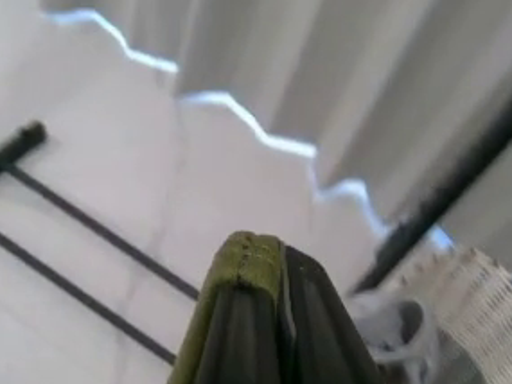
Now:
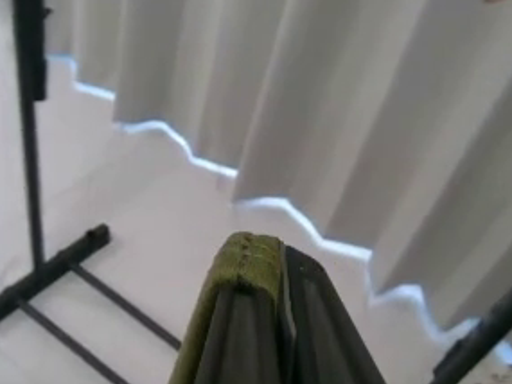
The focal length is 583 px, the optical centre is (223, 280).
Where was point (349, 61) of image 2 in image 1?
out of view
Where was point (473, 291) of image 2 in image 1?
[414, 184]
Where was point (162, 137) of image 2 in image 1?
[96, 29]
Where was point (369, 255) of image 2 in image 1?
[313, 152]
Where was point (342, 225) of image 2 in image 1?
[286, 120]
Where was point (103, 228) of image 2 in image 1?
[38, 127]
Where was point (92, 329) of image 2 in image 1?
[32, 231]
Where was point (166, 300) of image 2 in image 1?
[108, 200]
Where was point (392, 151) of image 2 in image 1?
[336, 39]
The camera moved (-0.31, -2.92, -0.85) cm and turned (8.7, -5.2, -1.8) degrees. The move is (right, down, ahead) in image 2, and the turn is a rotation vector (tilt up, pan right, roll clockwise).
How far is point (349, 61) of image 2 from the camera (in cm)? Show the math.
Match in image 1: out of view, so can't triangulate
Depth by eye ≈ 120.0 cm
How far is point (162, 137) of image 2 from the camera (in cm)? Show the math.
Match in image 1: (96, 29)
Lens distortion: small
Corrected for the turn = (96, 29) rotated by (-8.7, 5.2, 1.8) degrees = (162, 128)
Disparity in y = 128 − 137 = -9 px, too small to triangulate
Depth by eye ≈ 160.0 cm
